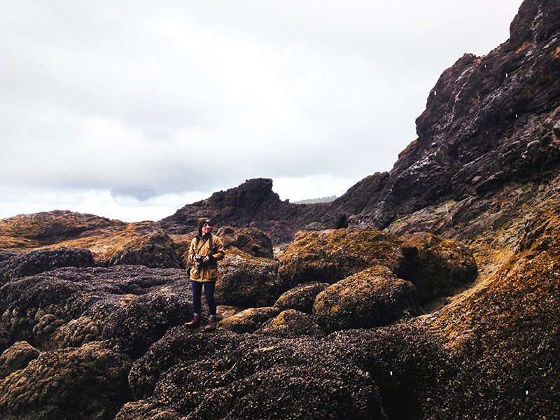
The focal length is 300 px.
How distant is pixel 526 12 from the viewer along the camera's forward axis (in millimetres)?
46625

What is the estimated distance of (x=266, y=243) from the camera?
4753 cm

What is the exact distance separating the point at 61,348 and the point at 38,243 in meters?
45.9

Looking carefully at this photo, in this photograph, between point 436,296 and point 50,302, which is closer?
point 436,296

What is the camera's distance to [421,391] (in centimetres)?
920

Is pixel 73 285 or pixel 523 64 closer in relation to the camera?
pixel 73 285

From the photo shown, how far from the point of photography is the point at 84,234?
56344mm

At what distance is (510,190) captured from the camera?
2459 centimetres

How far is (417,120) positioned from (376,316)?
7102 cm

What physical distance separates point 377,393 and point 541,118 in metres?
36.3

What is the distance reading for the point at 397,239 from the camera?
64.3ft

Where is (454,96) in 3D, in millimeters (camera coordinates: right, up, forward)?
(34792, 22660, 59625)

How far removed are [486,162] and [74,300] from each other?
136 feet

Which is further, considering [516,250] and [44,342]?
[44,342]

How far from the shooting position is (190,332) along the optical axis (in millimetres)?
13586

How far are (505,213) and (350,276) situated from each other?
47.7 ft

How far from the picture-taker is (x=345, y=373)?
9.17 metres

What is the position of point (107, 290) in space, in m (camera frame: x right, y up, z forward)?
(-12.49, -5.80, 21.67)

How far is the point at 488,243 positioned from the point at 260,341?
1712cm

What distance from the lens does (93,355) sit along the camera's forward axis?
1328 cm

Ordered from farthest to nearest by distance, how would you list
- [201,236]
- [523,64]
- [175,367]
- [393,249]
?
[523,64], [393,249], [201,236], [175,367]

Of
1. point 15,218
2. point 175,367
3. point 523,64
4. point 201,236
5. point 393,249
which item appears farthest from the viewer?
point 15,218

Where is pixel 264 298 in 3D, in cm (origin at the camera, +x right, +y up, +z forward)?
(-102, -574, 1941)
